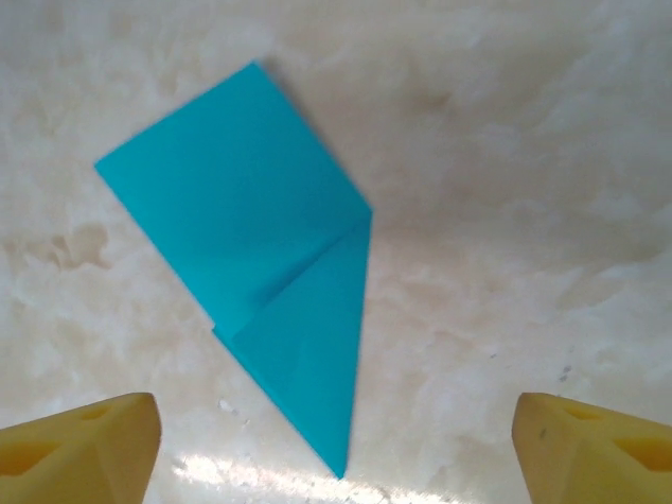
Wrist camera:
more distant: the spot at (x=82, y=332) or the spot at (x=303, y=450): the spot at (x=82, y=332)
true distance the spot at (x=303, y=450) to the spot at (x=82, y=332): 14.7 cm
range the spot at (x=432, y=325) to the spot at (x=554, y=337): 5.5 cm
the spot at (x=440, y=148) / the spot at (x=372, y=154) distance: 3.4 cm
